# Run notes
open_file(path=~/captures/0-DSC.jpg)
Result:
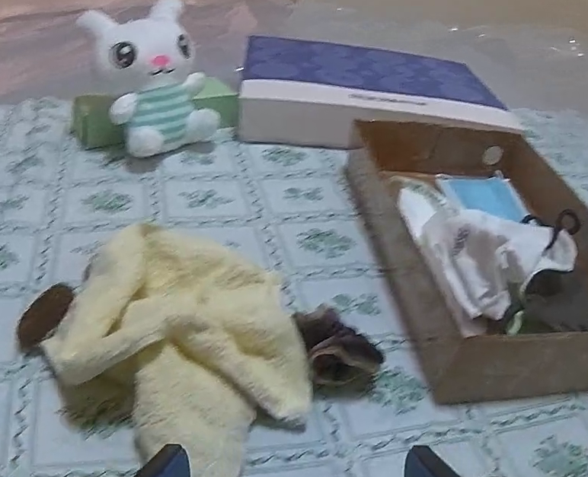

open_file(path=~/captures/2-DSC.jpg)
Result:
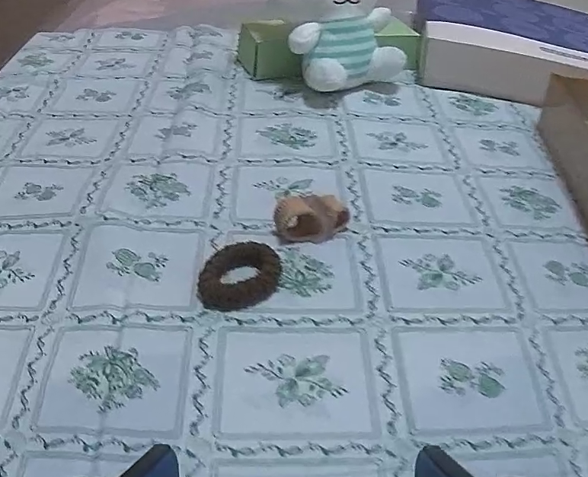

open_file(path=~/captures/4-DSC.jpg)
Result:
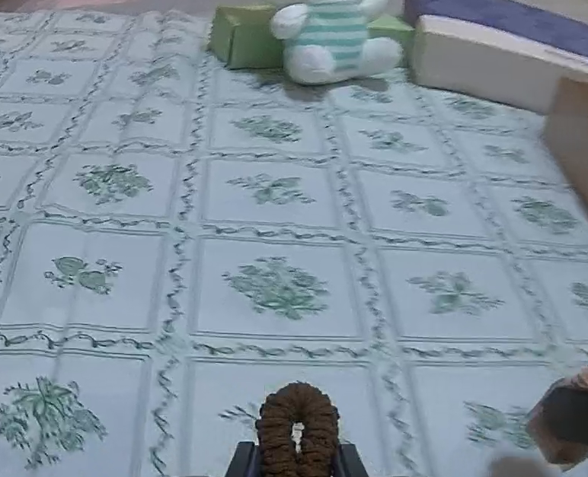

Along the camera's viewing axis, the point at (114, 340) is 0.246 metres out.
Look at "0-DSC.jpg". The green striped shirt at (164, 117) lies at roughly 0.596 metres from the camera.
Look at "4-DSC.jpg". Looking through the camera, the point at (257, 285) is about 0.286 metres away.
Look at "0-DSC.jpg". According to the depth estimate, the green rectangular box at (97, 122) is 0.610 metres from the camera.
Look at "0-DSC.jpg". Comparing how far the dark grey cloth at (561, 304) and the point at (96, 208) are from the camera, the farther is the point at (96, 208).
